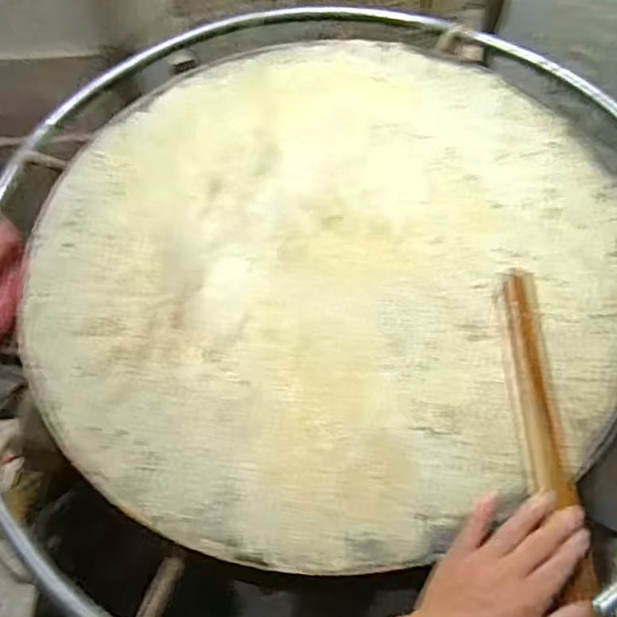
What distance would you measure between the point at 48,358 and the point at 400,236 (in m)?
0.37

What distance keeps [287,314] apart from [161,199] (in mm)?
205

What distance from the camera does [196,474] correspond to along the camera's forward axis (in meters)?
0.53

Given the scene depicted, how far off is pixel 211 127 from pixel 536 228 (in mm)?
394

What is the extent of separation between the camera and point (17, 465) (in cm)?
74.0

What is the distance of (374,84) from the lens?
731mm

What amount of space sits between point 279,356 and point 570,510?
0.926ft

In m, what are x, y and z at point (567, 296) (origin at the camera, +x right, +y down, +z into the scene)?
(0.259, -0.011, 0.582)

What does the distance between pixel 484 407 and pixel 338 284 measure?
186 mm

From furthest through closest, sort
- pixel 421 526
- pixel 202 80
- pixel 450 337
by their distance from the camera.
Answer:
1. pixel 202 80
2. pixel 450 337
3. pixel 421 526

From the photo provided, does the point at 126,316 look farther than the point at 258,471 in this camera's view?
Yes

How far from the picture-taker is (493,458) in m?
0.51

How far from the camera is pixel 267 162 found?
0.68 meters

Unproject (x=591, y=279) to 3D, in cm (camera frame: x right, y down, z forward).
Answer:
(28.7, -2.9, 58.7)

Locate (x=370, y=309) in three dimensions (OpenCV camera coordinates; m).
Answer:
(0.063, 0.001, 0.587)

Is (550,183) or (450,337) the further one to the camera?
(550,183)

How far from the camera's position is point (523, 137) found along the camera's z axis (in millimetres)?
687

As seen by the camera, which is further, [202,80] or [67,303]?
[202,80]

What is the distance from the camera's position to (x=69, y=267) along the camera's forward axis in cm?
63.3

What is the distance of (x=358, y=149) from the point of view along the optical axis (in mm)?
674

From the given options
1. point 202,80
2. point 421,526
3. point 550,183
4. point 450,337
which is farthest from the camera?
point 202,80

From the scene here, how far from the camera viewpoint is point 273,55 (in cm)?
78.1

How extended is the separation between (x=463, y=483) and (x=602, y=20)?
68.9 centimetres
